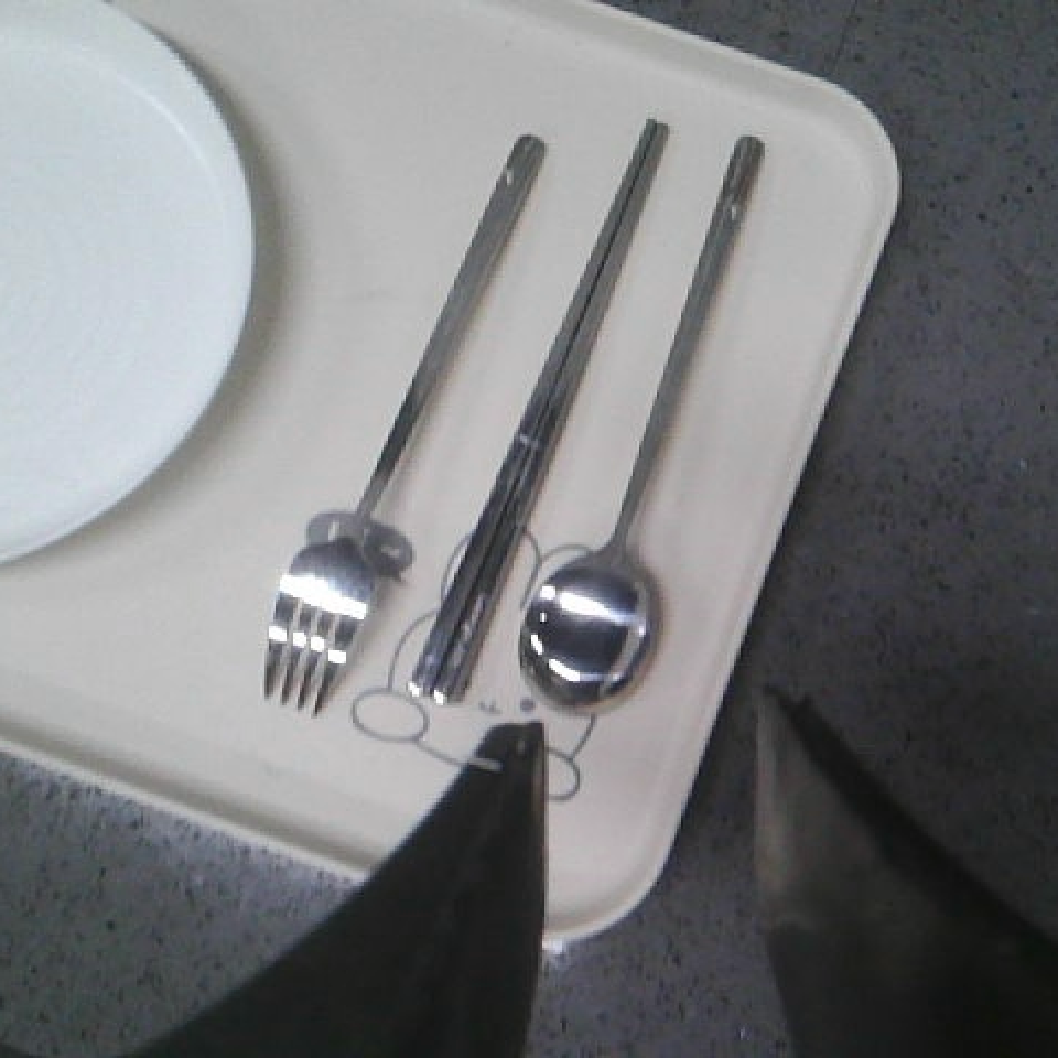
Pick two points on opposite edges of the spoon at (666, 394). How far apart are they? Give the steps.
Physical span ≈ 18.2 cm
Edge pixels: (563, 705), (753, 137)
Span in the image = √((753 − 563)² + (705 − 137)²) = 599 px
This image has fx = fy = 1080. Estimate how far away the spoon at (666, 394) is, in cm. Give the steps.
Depth = focal length × physical span ÷ span in the image = 1080 × 18.2 ÷ 599 = 32.8 cm
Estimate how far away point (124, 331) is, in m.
0.320
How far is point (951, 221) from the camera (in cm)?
33.9
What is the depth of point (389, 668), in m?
0.311
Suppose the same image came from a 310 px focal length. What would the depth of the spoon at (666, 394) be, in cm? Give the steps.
Depth = focal length × physical span ÷ span in the image = 310 × 18.2 ÷ 599 = 9.4 cm
